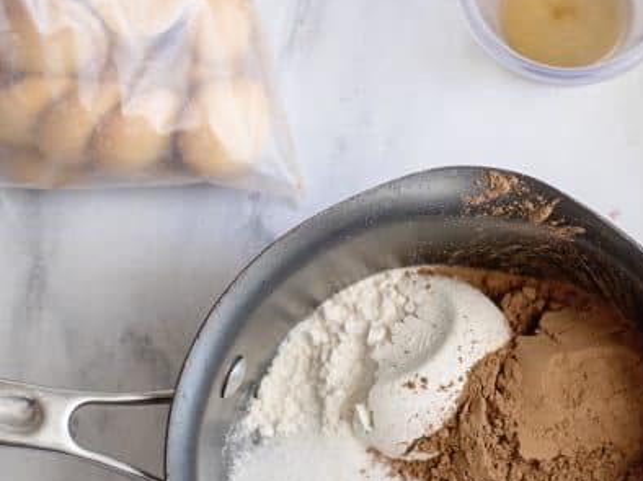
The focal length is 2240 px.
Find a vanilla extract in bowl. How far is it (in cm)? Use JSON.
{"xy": [565, 8], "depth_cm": 68.4}
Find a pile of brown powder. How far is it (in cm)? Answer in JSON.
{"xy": [568, 444], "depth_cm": 61.3}
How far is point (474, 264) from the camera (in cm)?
64.7
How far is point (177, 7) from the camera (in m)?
0.639
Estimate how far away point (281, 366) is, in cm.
63.8
